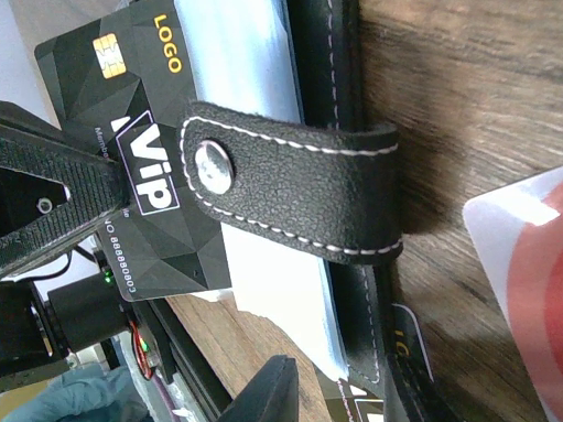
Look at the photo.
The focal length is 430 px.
### With view-space z negative in front of the camera, would the round metal stud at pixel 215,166 or the black card at pixel 117,75 have a z of smaller magnitude? Answer the round metal stud or the black card at pixel 117,75.
The round metal stud

### The arm nudges the black card at pixel 117,75 directly toward the round metal stud. In which image direction does the black card at pixel 117,75 move, left or right?
Right

### If the camera were focused on the black card at pixel 117,75, would switching to the round metal stud mean focusing nearer?
Yes

### Which side of the black card at pixel 117,75 is the inner side, facing the round metal stud, in the image, left or right?
Right

